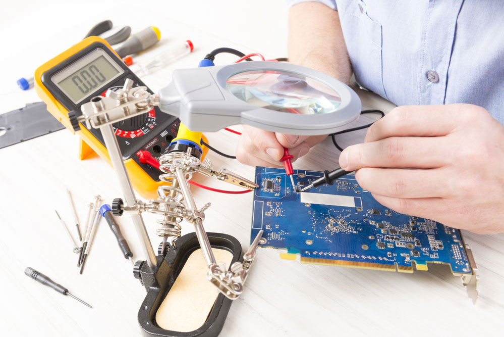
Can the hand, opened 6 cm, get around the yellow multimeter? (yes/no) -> No
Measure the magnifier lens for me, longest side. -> About 8.7 cm
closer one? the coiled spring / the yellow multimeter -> The coiled spring
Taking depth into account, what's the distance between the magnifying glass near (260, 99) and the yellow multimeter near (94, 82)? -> About 26.0 cm
